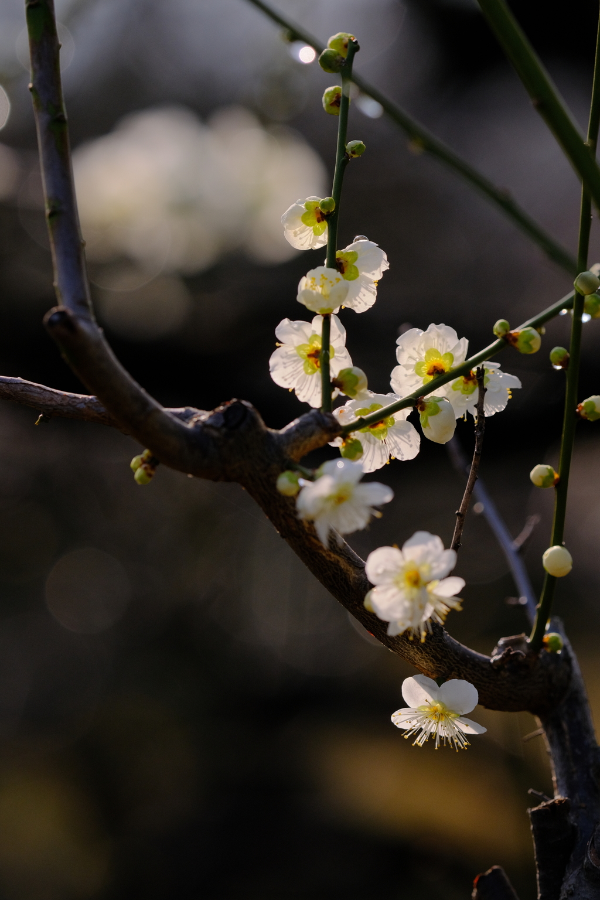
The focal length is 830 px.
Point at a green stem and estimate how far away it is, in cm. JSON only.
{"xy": [336, 219], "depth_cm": 21.4}
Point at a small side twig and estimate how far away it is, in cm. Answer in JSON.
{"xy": [474, 463], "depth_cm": 21.2}
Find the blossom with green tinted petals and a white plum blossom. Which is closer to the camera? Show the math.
Blossom with green tinted petals: at (438, 711), depth ≈ 23.0 cm
White plum blossom: at (413, 584), depth ≈ 18.4 cm
Comparison: 18.4 < 23.0
Closer to the camera: white plum blossom
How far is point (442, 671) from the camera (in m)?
0.240
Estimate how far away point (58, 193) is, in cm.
17.3
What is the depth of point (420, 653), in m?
0.233
